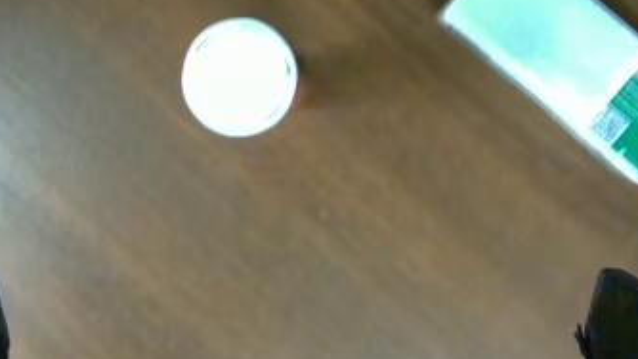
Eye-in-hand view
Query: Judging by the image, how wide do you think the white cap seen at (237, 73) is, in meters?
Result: around 0.035 meters
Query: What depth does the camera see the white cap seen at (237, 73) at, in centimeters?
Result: around 18.7 centimeters
